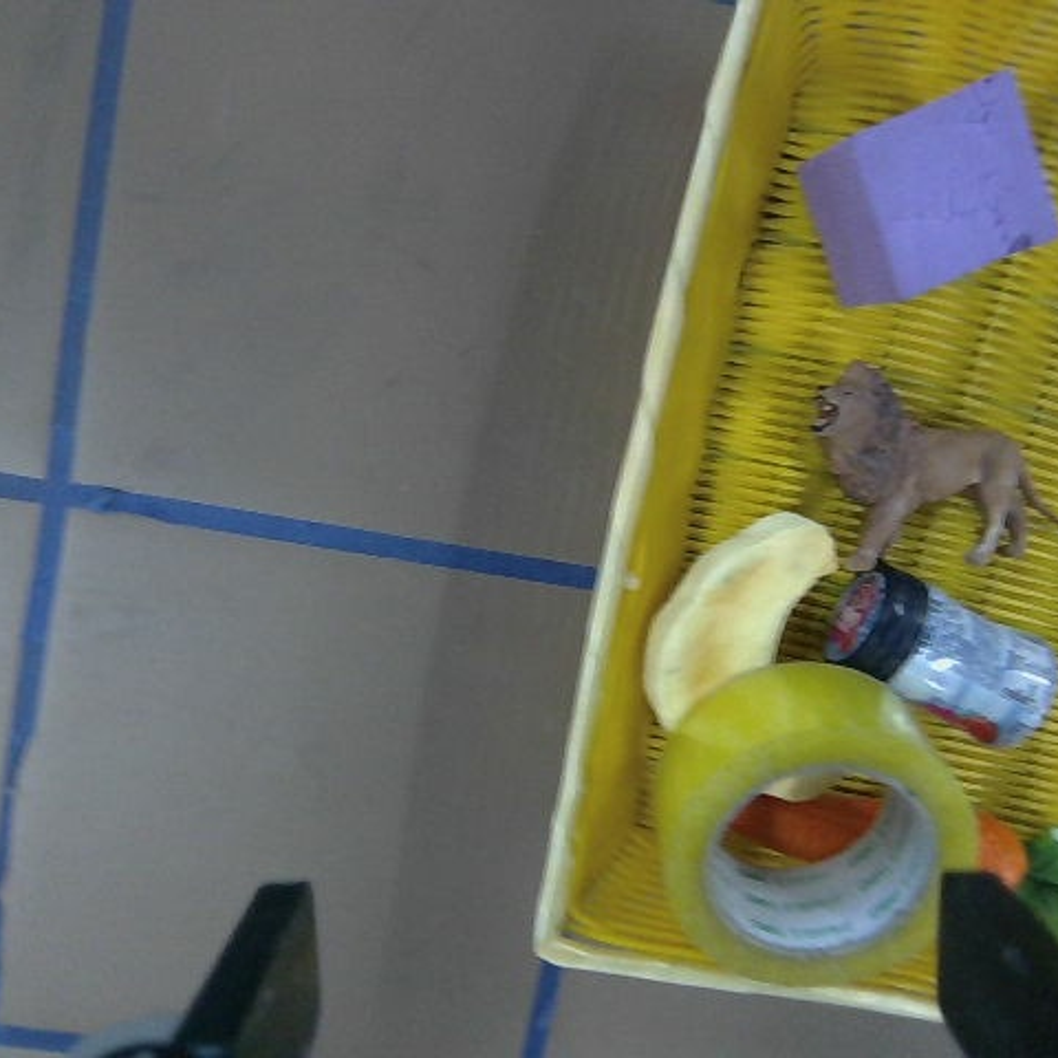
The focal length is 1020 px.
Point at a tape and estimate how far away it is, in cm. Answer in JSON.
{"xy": [836, 920], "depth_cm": 38.5}
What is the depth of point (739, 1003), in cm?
46.5
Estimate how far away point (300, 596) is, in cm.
42.4
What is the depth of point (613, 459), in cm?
42.5
